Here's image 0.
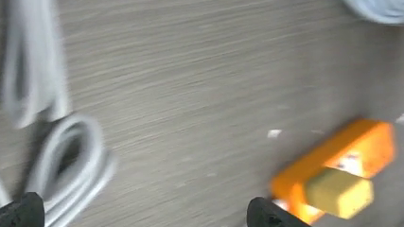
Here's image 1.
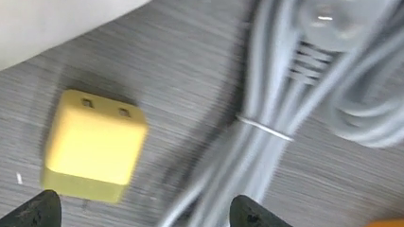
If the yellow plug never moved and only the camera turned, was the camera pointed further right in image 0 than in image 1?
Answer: No.
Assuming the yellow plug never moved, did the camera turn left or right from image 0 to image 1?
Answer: Right.
